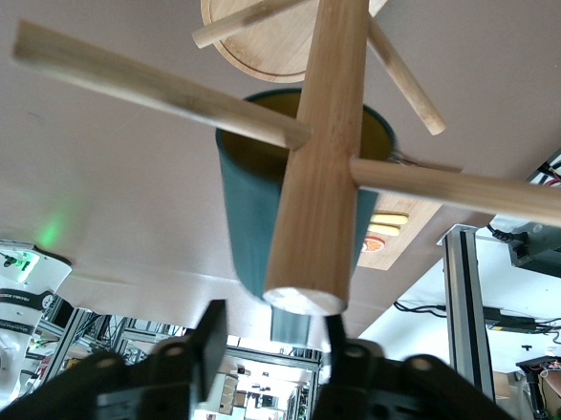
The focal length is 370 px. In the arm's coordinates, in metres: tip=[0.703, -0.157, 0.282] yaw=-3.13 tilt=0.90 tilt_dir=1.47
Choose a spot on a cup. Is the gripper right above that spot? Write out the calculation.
Cup: pixel (246, 201)
Spot straight below the gripper: (276, 315)
Gap right in the image ≈ -0.015 m
Gap up in the image ≈ 0.043 m
Image right, in the arm's axes = (cos(yaw), sin(yaw)) = (cos(-3.13), sin(-3.13)) = (-1.000, -0.012)
Image up, in the arm's axes = (-sin(yaw), cos(yaw)) = (0.012, -1.000)
Move = gap right · image right + gap up · image up = -0.015 · (-1.000, -0.012) + 0.043 · (0.012, -1.000) = (0.016, -0.043) m
Target = tip + move = (0.703, -0.157) + (0.016, -0.043) = (0.719, -0.200) m
Length of the move = √(0.016² + (-0.043)²) = 0.046 m
Lined up (within 0.02 m)? 0.046 ≥ 0.02, so no
